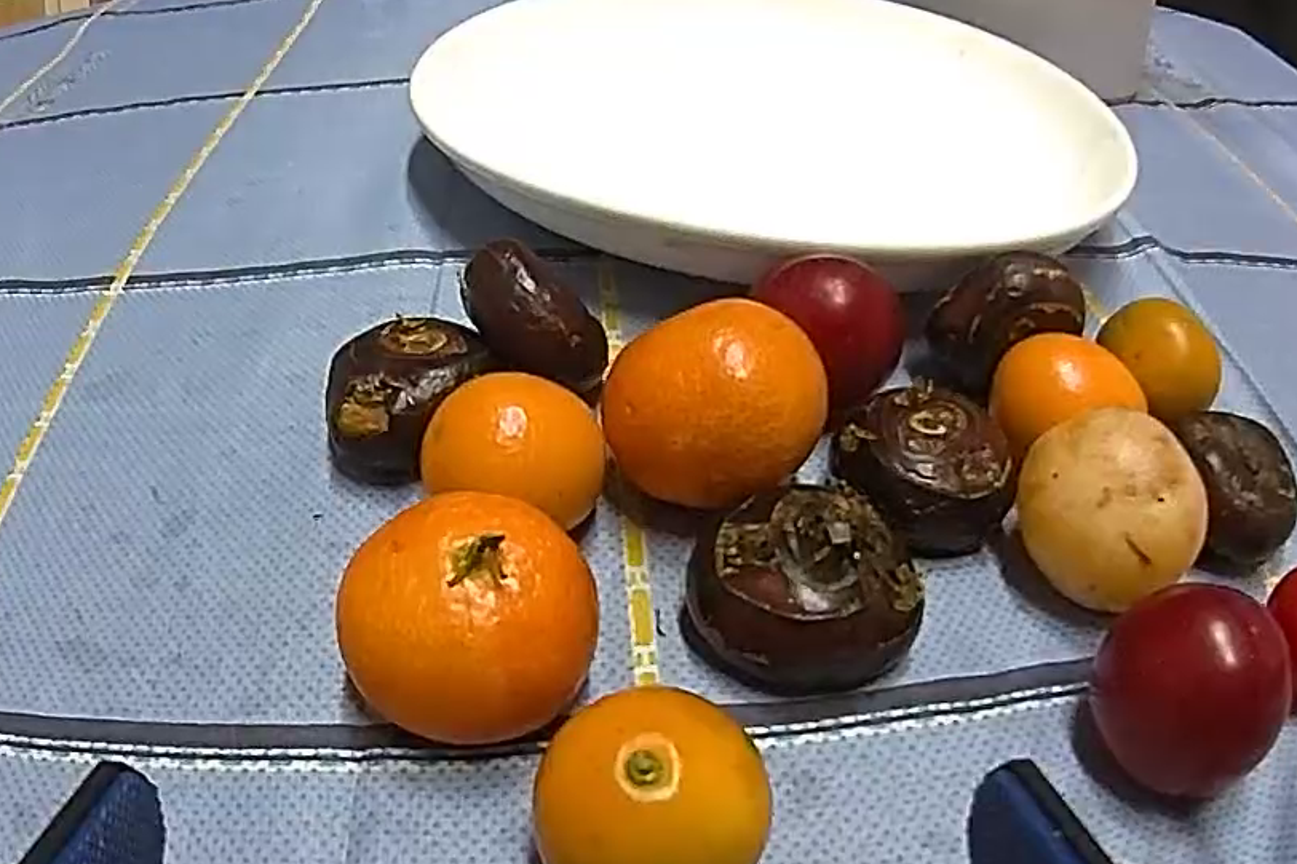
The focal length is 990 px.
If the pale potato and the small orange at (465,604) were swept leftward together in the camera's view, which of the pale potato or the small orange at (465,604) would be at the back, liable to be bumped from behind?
The pale potato.

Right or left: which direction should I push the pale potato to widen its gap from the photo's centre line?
Right.

